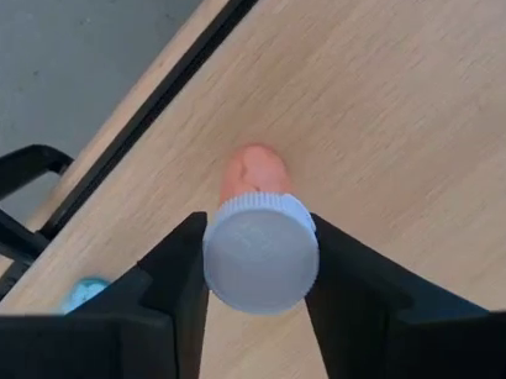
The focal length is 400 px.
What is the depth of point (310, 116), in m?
0.137
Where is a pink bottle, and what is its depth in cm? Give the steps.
Pixel: (258, 245)
Edges: (207, 229), (314, 229)
Apparent size = 314 - 207 = 107 px
True size ~ 2.2 cm
Depth = focal length * true size / apparent size = 400 * 2.2 / 107 = 8.2 cm
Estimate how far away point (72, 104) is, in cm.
117.8
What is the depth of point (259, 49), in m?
0.132
